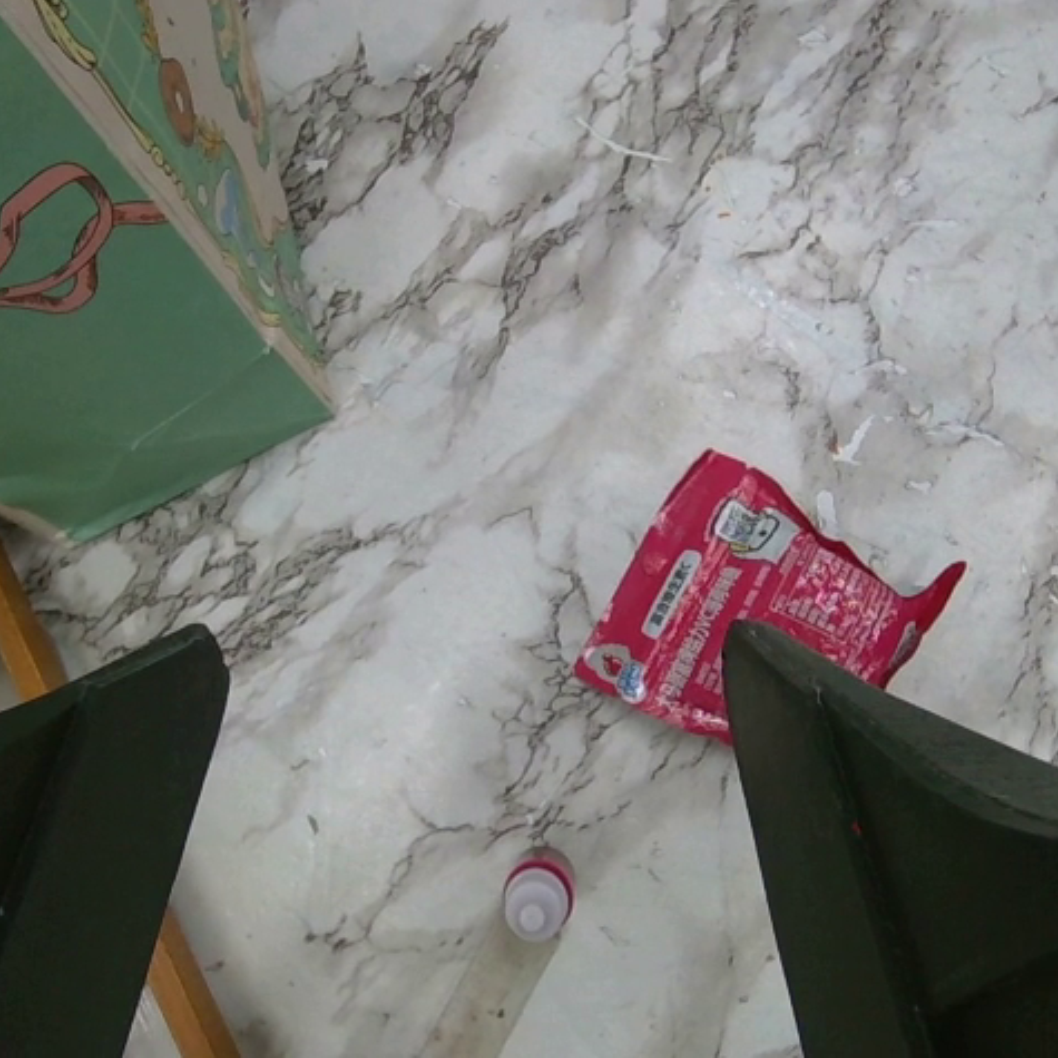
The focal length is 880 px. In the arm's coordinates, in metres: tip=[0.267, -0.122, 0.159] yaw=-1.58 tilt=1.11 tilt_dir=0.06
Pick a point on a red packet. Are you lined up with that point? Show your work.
Red packet: at (731, 551)
Spot straight below the gripper: (543, 688)
Offset right in the picture: about 0.063 m
Offset up in the picture: about 0.042 m
Picture right, in the arm's axes = (cos(yaw), sin(yaw)) = (cos(-1.58), sin(-1.58)) = (-0.009, -1.000)
Picture up, in the arm's axes = (-sin(yaw), cos(yaw)) = (1.000, -0.009)
Move = offset right * picture right + offset up * picture up = 0.063 * (-0.009, -1.000) + 0.042 * (1.000, -0.009) = (0.041, -0.063) m
New position = tip + move = (0.267, -0.122) + (0.041, -0.063) = (0.308, -0.185) m
Length of the move = sqrt(0.041^2 + (-0.063)^2) = 0.075 m
Lined up (within 0.02 m)? 0.075 >= 0.02, so no
